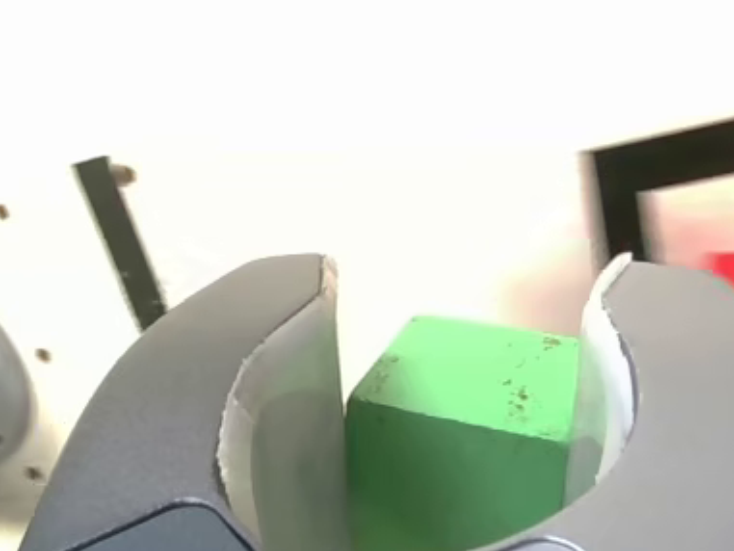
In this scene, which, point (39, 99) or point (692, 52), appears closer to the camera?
point (692, 52)

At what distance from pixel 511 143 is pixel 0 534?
32.8 cm

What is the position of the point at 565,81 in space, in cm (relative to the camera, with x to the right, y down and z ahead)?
(6.5, -6.3, 25.3)

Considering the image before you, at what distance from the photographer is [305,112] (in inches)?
10.80

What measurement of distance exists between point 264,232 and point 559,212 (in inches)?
4.33

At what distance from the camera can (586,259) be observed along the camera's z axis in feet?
0.888

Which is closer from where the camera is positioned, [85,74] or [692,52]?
[692,52]

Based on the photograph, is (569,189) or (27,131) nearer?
(569,189)

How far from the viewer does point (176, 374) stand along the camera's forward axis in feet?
0.297

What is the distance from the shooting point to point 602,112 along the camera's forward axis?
25.4 centimetres

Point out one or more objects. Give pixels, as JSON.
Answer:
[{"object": "green cube", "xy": [469, 436]}]

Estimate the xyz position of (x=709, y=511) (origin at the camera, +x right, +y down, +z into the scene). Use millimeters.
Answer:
(30, 20, 65)

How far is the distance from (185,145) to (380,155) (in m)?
0.075

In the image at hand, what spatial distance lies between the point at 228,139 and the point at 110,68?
0.052 m

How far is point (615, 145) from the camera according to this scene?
0.841 ft

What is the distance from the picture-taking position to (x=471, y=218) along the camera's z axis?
0.275 metres

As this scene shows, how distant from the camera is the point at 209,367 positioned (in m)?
0.091

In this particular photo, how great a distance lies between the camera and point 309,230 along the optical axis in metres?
0.289
